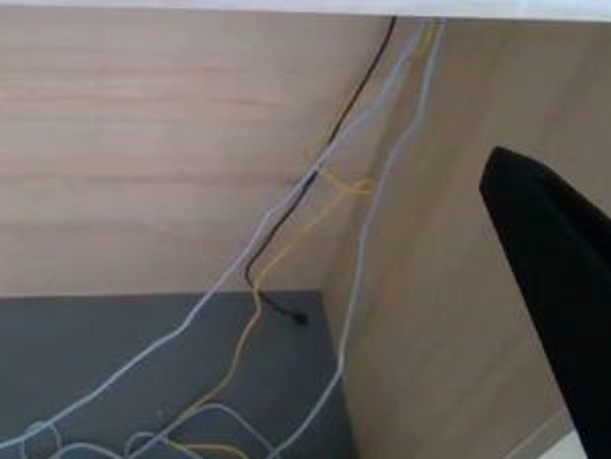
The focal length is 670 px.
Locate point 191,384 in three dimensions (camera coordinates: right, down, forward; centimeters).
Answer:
(-19.2, 26.1, 110.7)

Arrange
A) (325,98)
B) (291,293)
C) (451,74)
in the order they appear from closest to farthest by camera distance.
(451,74) < (325,98) < (291,293)

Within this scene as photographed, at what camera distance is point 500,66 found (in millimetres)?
716

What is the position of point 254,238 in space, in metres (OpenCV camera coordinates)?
(-0.089, 0.017, 1.125)

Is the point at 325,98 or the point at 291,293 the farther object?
the point at 291,293

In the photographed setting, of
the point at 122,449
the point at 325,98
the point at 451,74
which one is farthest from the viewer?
the point at 122,449

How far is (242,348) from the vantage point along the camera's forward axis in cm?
116.2

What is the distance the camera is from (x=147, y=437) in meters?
1.043

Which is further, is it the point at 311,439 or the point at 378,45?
the point at 311,439

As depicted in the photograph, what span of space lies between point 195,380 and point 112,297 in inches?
8.40

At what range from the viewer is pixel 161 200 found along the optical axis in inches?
39.73

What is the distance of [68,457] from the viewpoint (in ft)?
3.278

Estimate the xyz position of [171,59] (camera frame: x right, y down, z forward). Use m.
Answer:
(-0.169, -0.212, 0.815)

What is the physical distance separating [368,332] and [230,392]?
0.255 m

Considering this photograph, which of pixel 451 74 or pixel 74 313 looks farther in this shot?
pixel 74 313

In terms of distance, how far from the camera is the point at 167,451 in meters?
1.042

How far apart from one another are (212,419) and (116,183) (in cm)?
41.5

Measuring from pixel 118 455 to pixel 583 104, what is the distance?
0.809 meters

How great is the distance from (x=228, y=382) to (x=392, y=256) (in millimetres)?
368

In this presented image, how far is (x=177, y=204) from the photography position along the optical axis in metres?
1.025

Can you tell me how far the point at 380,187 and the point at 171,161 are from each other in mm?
304

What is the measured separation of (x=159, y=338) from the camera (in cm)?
113.7

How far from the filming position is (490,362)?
2.498 feet
